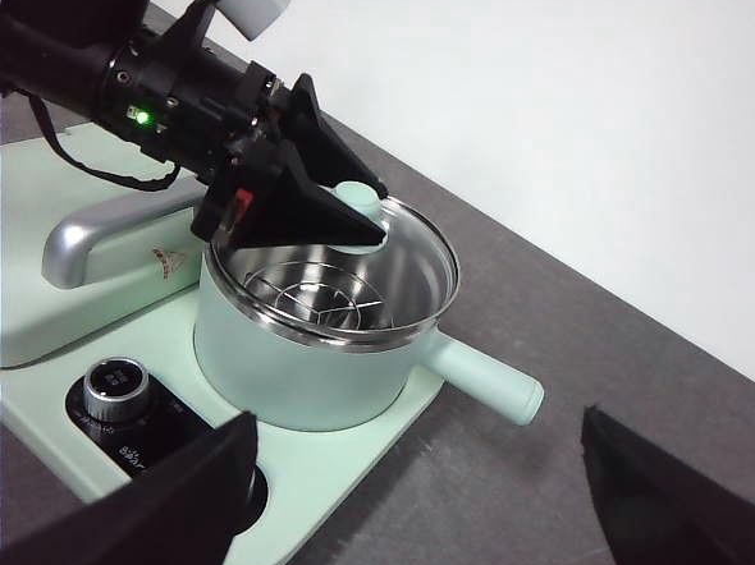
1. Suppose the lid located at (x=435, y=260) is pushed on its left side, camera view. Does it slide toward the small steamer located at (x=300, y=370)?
no
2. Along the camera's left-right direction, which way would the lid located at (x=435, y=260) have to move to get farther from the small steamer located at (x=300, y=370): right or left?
right
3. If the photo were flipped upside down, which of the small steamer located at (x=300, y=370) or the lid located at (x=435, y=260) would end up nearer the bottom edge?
the lid
